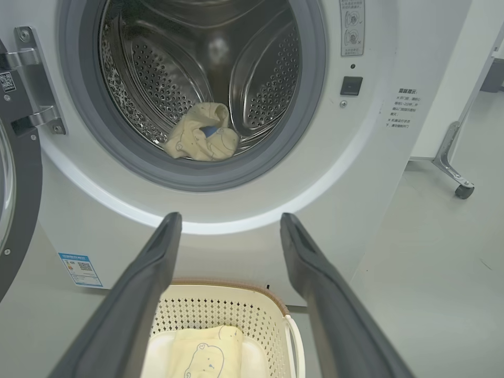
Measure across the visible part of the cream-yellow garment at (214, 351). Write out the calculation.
True size ≈ 13.3 cm
Edge pixels: (171, 351), (241, 351)
Apparent size = 241 - 171 = 70 px
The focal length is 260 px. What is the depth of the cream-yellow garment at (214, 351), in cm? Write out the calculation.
Distance from the camera = focal length * true size / apparent size = 260 * 13.3 / 70 = 49.4 cm
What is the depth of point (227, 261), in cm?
47.2
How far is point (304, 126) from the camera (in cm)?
33.2
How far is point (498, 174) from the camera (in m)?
1.07
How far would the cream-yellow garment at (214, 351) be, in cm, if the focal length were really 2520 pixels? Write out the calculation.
Distance from the camera = focal length * true size / apparent size = 2520 * 13.3 / 70 = 478.8 cm
